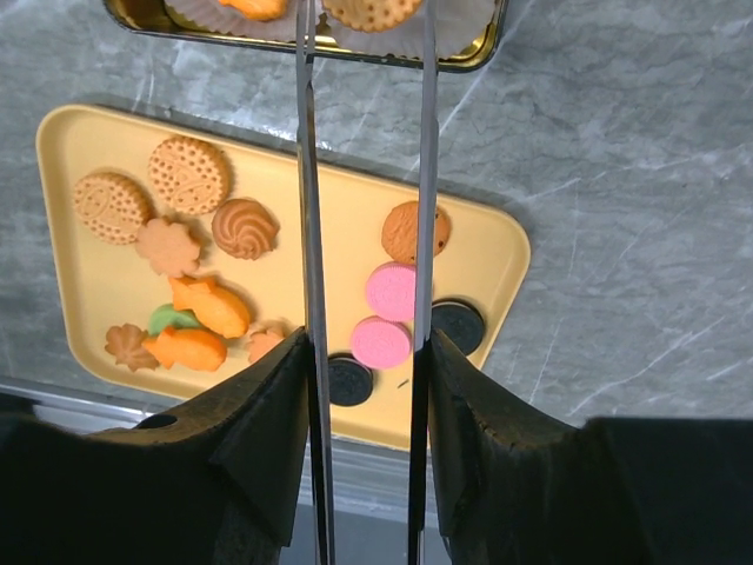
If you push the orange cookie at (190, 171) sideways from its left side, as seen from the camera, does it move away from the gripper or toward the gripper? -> Toward the gripper
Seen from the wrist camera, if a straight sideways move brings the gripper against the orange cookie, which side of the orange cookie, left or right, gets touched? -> Right
